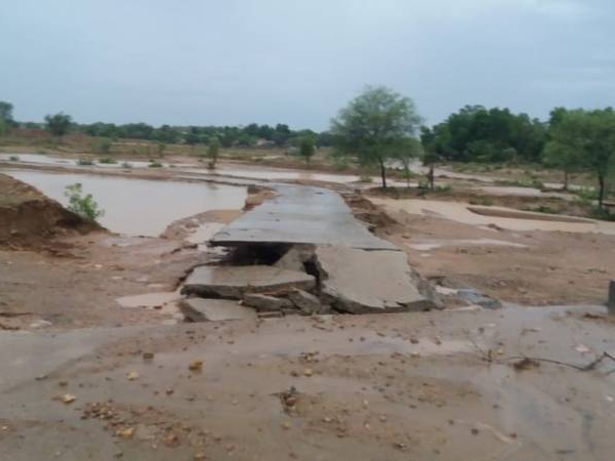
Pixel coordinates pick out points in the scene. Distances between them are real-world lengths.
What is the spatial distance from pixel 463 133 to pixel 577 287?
56.5 meters

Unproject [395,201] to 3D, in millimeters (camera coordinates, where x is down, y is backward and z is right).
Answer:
(-1284, -26926, 3852)

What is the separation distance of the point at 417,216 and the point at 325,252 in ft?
42.0

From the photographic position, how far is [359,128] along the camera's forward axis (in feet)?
104

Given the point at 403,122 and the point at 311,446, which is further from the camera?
the point at 403,122

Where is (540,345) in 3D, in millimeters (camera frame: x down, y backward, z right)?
(1009, -5370, 2041)

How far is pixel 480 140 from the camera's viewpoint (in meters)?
61.9

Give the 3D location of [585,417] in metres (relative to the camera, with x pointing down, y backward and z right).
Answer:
(1.20, -3.92, 1.78)

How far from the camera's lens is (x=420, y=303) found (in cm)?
630

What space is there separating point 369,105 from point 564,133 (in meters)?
9.71

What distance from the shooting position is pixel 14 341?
4684 millimetres

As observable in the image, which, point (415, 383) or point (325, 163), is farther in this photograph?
point (325, 163)

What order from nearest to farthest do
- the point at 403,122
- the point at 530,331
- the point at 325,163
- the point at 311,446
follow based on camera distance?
the point at 311,446 → the point at 530,331 → the point at 403,122 → the point at 325,163

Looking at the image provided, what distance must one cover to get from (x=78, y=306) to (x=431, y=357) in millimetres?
3573

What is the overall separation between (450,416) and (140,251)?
714 cm

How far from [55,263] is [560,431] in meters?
6.76

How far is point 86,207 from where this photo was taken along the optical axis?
1262 centimetres

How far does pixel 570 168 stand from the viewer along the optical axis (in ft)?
88.4

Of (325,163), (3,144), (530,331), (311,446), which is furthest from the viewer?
(3,144)

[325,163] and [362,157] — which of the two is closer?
[362,157]

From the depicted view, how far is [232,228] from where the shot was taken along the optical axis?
29.9ft

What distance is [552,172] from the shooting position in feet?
161

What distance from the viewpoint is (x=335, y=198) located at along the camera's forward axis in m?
17.6
